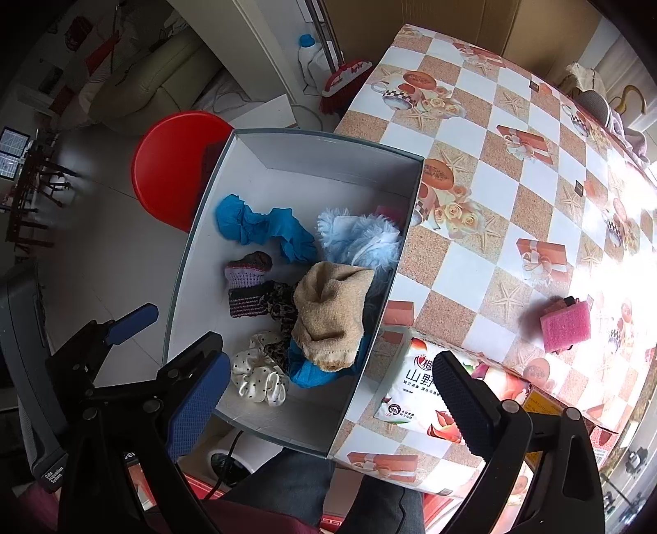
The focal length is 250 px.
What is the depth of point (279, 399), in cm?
25.8
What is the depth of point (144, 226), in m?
1.104
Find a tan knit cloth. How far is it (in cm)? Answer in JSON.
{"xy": [329, 297], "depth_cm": 17.3}
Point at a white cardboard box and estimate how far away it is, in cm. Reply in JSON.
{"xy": [308, 173], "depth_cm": 30.5}
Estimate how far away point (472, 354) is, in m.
0.247
